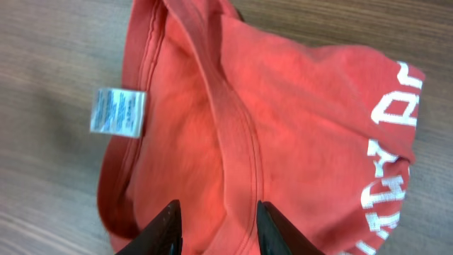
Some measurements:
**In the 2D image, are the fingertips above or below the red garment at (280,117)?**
Below.

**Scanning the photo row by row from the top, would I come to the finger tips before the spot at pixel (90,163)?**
No.

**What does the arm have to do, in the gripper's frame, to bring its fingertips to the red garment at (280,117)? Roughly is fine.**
Right by 34 mm, then up by 18 mm, then forward by 57 mm.

